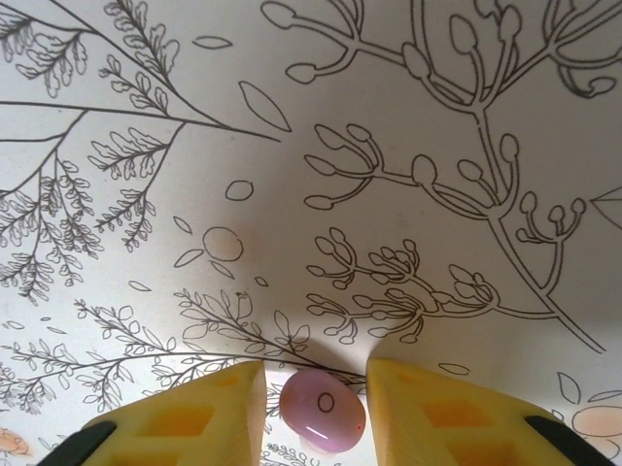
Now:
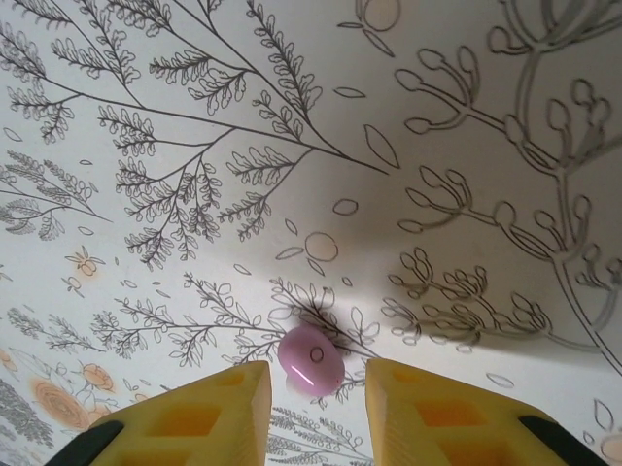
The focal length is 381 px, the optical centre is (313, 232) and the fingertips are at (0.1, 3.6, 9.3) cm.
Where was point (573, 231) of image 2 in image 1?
[504, 179]
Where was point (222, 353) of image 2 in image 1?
[142, 389]
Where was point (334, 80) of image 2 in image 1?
[190, 28]
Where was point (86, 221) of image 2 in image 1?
out of view
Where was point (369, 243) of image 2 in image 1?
[276, 230]
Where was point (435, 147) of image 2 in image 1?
[328, 97]
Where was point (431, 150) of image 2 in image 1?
[323, 103]
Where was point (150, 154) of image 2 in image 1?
out of view
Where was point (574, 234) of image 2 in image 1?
[506, 182]
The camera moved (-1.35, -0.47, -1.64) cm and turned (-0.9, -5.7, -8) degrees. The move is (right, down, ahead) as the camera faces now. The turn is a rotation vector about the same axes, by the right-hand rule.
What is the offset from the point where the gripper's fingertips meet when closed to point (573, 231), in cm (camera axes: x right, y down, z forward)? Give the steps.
Match in image 1: (504, 179)
Lens distortion: small
Without the rotation = (504, 179) rotated by (0.9, 5.7, 8) degrees = (561, 201)
Parallax in y = 201 - 231 = -30 px
Pixels from centre = 201 - 232 = -31 px
Depth = (focal length * move down - pixels from centre * move ahead) / parallax = (381 * (-0.47) - (-31) * (-1.64)) / (-30) = (-179.07 - 50.84) / (-30) = -229.91 / (-30) = 7.7 cm
Right of the camera = (x - centre x) * depth / focal length = (573 - 313) * 7.7 / 381 = 5.3 cm
Down from the camera = (y - centre y) * depth / focal length = (231 - 232) * 7.7 / 381 = 0.0 cm
From the fingertips = (right, down, depth) - fingertips = (5.3, 0.0, 7.7) - (0.1, 3.6, 9.3) = (5.2, -3.6, -1.6) cm
Between the fingers? no
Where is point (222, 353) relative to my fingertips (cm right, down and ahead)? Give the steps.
Match in image 1: (142, 389)
Lens distortion: small
Without the rotation = (142, 389) rotated by (0.9, 5.7, 8) degrees = (168, 354)
Parallax in x = 168 - 222 = -54 px
Pixels from centre = 168 - 313 = -145 px
Depth = (focal length * move right - pixels from centre * move ahead) / parallax = (381 * (-1.35) - (-145) * (-1.64)) / (-54) = (-514.35 - 237.8) / (-54) = -752.15 / (-54) = 13.9 cm
Right of the camera = (x - centre x) * depth / focal length = (222 - 313) * 13.9 / 381 = -3.3 cm
Down from the camera = (y - centre y) * depth / focal length = (353 - 232) * 13.9 / 381 = 4.4 cm
From the fingertips = (right, down, depth) - fingertips = (-3.3, 4.4, 13.9) - (0.1, 3.6, 9.3) = (-3.4, 0.8, 4.6) cm
Between the fingers? no
